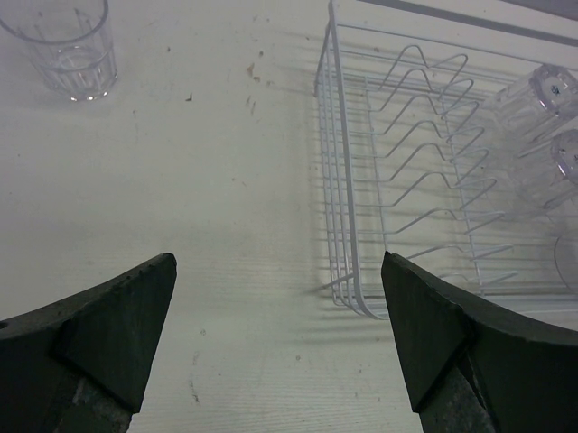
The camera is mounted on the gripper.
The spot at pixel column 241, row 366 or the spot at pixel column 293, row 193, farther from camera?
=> The spot at pixel column 293, row 193.
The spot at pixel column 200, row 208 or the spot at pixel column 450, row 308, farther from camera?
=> The spot at pixel column 200, row 208.
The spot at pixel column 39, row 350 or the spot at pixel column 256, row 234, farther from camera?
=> The spot at pixel column 256, row 234.
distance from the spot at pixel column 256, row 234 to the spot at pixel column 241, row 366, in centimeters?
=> 12.5 cm.
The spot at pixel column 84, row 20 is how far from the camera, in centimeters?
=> 37.8 cm.
